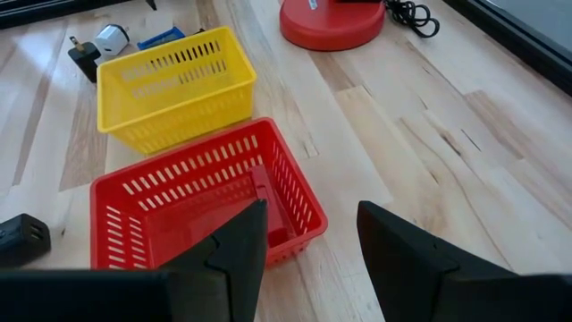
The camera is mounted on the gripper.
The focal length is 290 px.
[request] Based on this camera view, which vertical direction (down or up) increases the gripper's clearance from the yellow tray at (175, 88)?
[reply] Down.
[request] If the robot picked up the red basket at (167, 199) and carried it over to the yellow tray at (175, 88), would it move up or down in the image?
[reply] Up.
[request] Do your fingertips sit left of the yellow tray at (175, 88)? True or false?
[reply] False.
